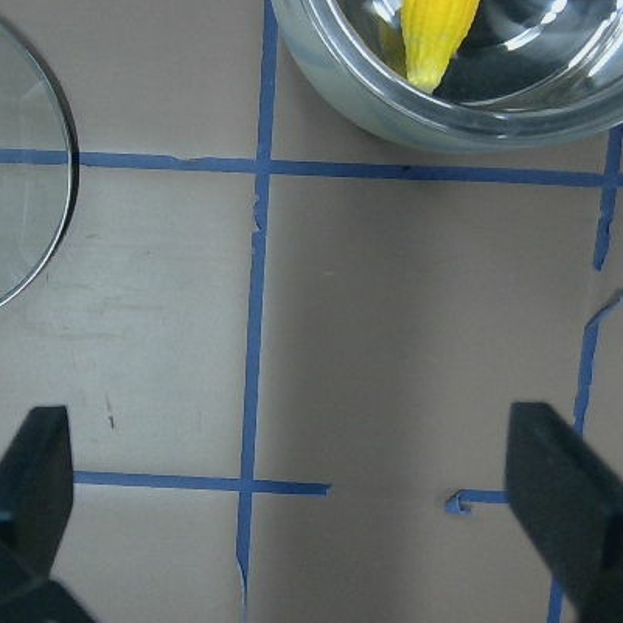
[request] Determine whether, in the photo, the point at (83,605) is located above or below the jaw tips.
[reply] below
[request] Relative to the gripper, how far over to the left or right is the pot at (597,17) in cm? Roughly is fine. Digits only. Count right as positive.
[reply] 19
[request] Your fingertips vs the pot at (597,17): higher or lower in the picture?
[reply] lower
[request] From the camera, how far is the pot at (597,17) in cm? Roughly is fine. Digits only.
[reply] 42
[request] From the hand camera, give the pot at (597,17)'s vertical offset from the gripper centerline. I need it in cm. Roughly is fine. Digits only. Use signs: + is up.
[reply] 11
